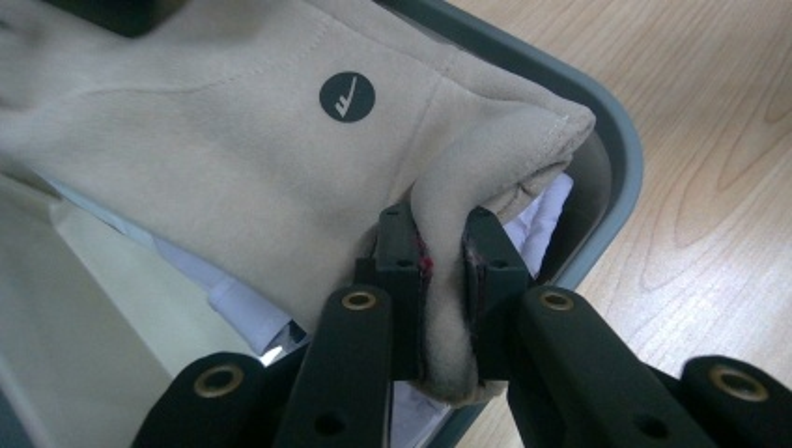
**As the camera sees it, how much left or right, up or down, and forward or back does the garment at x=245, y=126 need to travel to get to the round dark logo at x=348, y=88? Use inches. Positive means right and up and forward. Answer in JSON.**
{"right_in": 1.1, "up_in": 0.5, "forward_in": 0.3}

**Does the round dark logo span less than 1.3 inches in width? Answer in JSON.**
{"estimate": true}

